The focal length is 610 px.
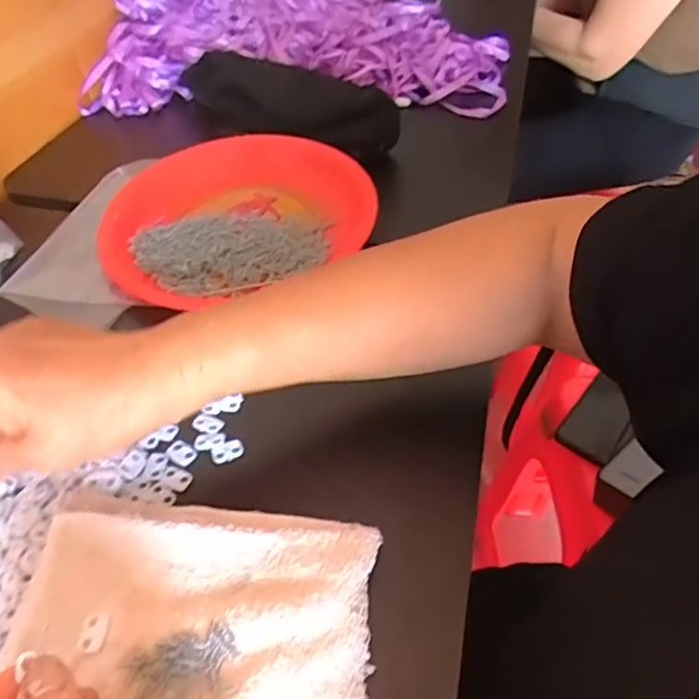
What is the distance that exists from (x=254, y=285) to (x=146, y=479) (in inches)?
7.01

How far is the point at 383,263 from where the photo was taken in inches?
13.42

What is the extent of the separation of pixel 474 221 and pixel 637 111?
2.848 feet

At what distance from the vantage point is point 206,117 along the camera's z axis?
74.0cm

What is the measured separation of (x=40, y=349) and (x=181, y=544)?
0.12m

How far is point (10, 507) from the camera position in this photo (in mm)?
349

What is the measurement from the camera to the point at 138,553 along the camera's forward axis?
0.32 meters

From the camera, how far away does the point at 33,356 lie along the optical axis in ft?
0.93

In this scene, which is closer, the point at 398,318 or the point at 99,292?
the point at 398,318

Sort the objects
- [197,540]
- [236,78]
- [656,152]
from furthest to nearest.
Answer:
1. [656,152]
2. [236,78]
3. [197,540]

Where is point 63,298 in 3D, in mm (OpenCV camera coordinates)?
(-221, -40, 475)

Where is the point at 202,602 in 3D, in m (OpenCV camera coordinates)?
(-0.072, 0.124, 0.303)

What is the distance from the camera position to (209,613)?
0.974ft

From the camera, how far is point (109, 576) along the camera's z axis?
1.037ft

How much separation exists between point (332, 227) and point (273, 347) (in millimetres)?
235

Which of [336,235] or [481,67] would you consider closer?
[336,235]

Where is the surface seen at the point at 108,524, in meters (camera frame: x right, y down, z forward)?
(-0.129, 0.093, 0.329)

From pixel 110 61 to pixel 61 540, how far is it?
1.964ft

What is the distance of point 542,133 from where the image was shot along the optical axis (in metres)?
1.04

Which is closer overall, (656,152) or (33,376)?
(33,376)

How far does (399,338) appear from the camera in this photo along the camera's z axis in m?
0.33

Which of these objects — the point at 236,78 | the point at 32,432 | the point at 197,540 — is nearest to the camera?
the point at 32,432

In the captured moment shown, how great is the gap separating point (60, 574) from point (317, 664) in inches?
5.60
